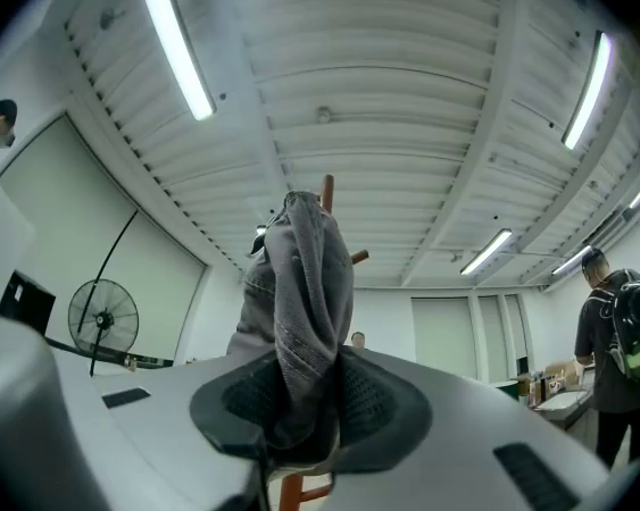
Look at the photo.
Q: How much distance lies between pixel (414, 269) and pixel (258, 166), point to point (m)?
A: Roughly 3.95m.
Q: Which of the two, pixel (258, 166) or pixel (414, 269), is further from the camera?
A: Pixel (414, 269).
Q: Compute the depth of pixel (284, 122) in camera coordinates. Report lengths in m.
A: Roughly 1.76m.
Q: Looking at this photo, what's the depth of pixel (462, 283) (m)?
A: Roughly 4.55m.
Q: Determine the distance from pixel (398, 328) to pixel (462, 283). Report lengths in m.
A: Roughly 2.55m.
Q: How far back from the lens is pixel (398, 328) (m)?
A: Roughly 4.44m.
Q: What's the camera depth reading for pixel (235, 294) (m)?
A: Roughly 5.28m.
